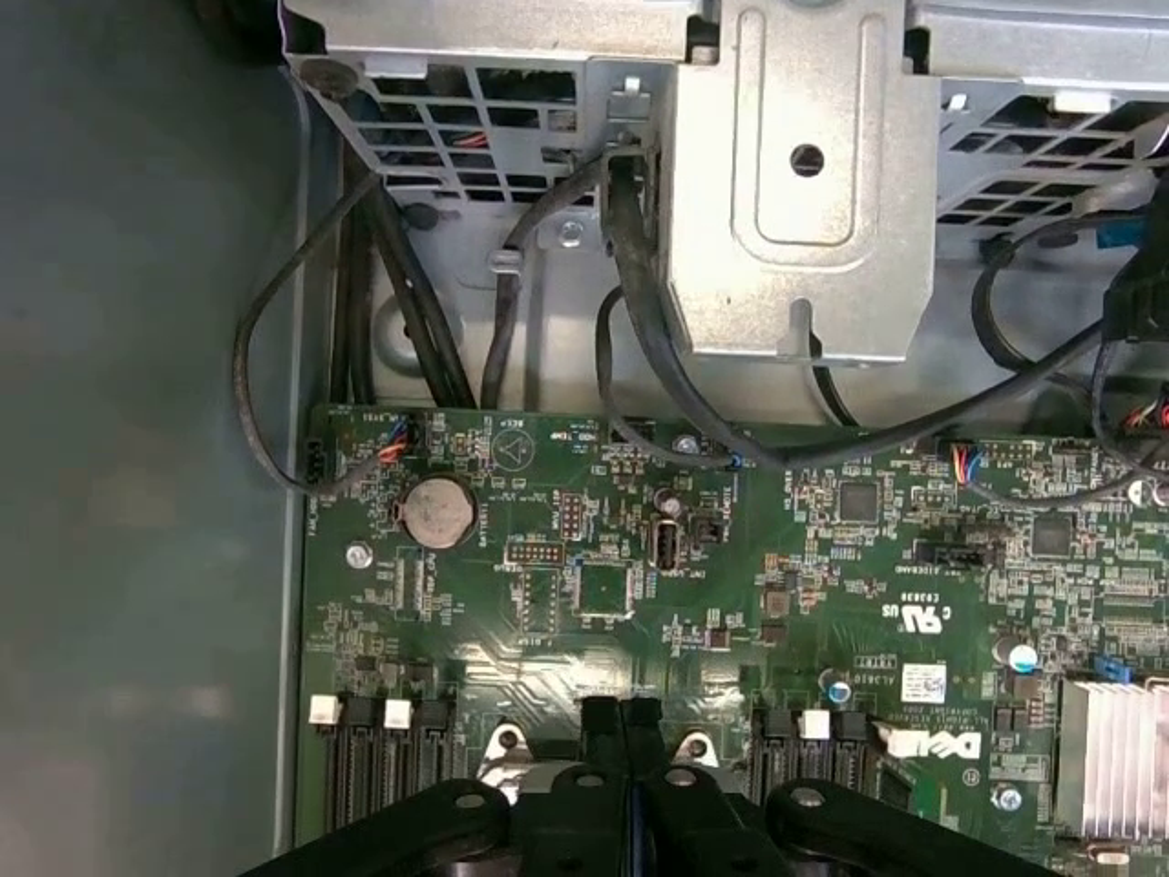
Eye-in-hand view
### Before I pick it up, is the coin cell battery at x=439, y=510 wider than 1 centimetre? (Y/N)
Y

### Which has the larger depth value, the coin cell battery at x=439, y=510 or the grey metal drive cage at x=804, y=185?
the coin cell battery

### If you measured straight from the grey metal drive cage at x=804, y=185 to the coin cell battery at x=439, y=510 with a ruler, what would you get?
129 millimetres

